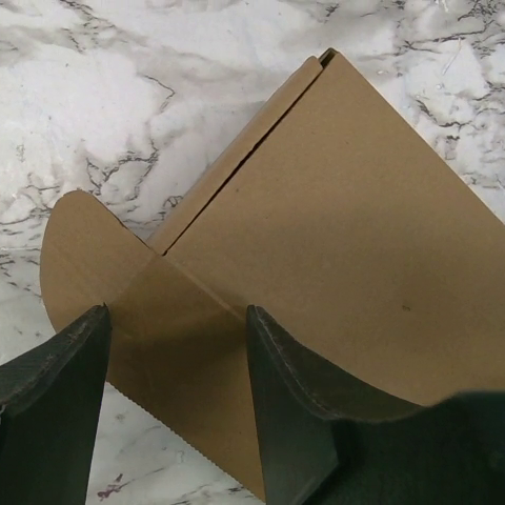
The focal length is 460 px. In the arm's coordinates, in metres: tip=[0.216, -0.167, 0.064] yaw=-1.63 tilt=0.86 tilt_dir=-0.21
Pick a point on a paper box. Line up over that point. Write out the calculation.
Paper box: at (329, 228)
Spot straight below the gripper: (176, 314)
Error right in the picture ≈ 0.053 m
Error up in the picture ≈ 0.028 m
Picture right, in the arm's axes = (cos(yaw), sin(yaw)) = (cos(-1.63), sin(-1.63)) = (-0.059, -0.998)
Picture up, in the arm's axes = (-sin(yaw), cos(yaw)) = (0.998, -0.059)
Move = error right · picture right + error up · picture up = 0.053 · (-0.059, -0.998) + 0.028 · (0.998, -0.059) = (0.025, -0.055) m
Goal = tip + move = (0.216, -0.167) + (0.025, -0.055) = (0.241, -0.222) m
Distance to move = √(0.025² + (-0.055)²) = 0.060 m
Already lined up (within 0.02 m)? 0.060 ≥ 0.02, so no
